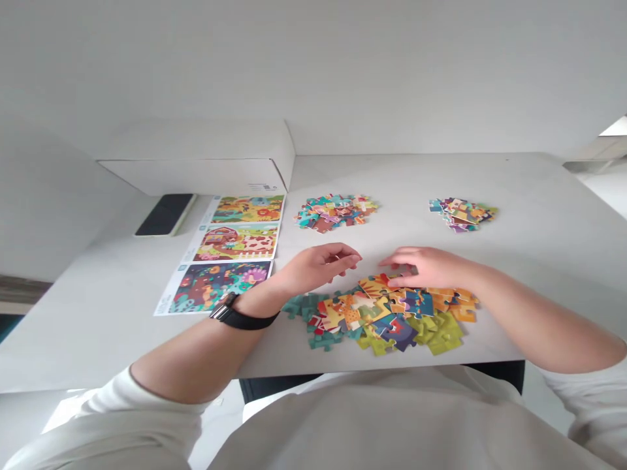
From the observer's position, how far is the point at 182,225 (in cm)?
54.1

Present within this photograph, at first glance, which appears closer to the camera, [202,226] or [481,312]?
[481,312]

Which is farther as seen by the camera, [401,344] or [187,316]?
[187,316]

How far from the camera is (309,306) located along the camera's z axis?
1.172ft

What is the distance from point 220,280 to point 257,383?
29.8cm

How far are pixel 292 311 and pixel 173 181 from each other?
52.5 centimetres

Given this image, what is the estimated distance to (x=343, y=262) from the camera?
1.001ft

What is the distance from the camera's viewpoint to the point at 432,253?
292 millimetres

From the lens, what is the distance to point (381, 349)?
28.9cm

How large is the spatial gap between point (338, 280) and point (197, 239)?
337 millimetres

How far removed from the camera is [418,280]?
0.946 ft

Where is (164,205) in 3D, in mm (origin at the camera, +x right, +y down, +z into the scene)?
(-345, -90, 593)

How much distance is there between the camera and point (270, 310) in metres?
0.286

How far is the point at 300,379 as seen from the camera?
42.2cm

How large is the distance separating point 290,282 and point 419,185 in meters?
0.495

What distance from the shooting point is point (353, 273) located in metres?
0.383

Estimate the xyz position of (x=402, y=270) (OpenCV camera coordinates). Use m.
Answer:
(0.171, 0.090, 0.363)

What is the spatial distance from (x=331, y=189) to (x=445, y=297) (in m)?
0.430

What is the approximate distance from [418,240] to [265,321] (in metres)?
0.339

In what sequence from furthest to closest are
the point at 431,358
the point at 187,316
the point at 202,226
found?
the point at 202,226 > the point at 187,316 > the point at 431,358

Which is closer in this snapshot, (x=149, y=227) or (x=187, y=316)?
(x=187, y=316)

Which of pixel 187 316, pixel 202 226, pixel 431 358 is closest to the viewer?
pixel 431 358

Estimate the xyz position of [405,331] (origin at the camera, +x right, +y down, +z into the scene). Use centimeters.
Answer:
(14.0, 19.5, 28.3)
